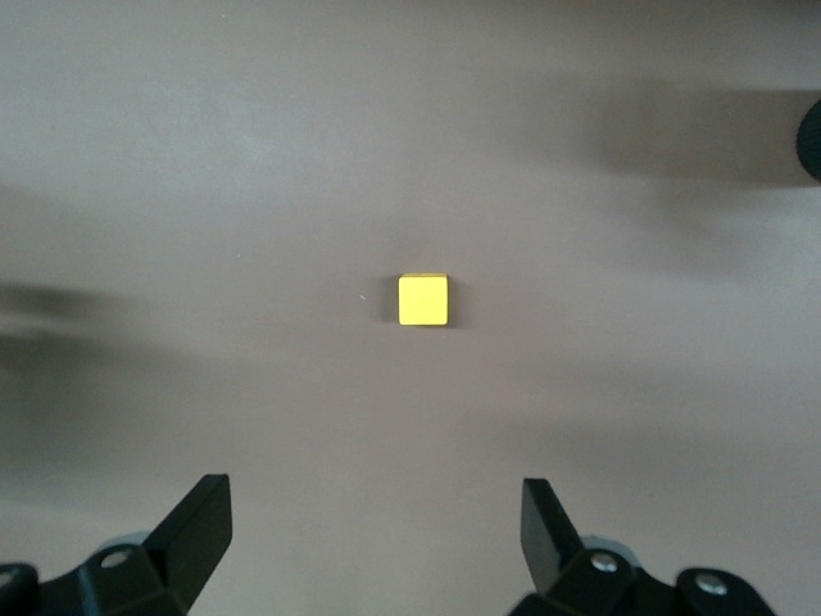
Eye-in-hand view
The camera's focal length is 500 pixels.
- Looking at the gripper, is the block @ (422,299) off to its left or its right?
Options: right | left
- right
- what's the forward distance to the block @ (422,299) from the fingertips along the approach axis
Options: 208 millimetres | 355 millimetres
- 355 millimetres
